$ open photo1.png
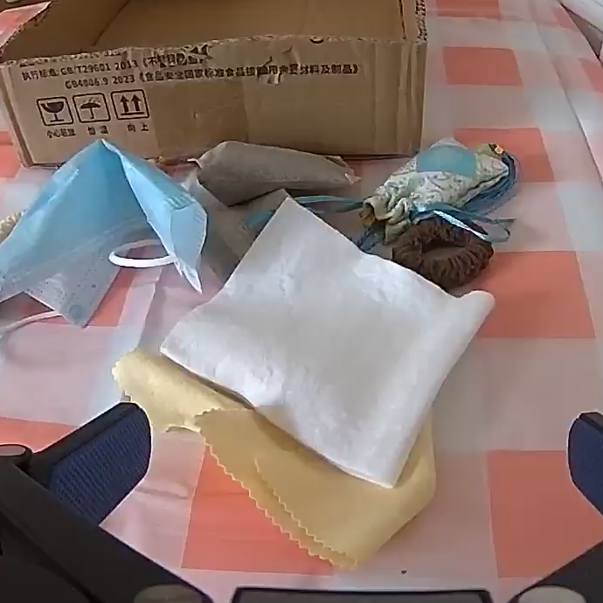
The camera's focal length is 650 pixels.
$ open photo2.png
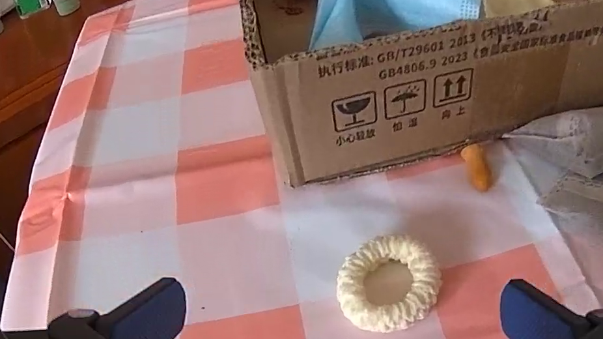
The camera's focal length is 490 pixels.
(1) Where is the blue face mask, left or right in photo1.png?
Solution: Left
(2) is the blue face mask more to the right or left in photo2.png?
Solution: Right
